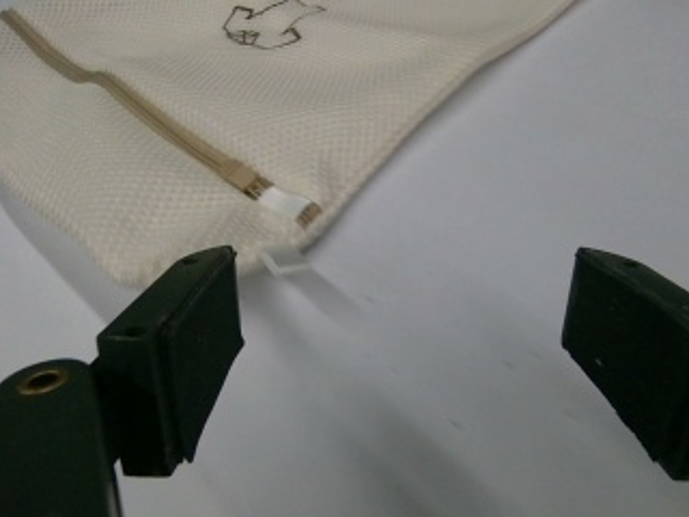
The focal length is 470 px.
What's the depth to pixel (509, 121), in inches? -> 9 in.
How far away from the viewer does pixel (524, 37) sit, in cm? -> 27 cm.
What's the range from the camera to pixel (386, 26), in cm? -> 29 cm.
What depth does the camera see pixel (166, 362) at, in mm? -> 68 mm.
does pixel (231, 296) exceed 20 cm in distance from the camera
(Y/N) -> N.
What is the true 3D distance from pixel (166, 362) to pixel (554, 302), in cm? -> 14 cm.
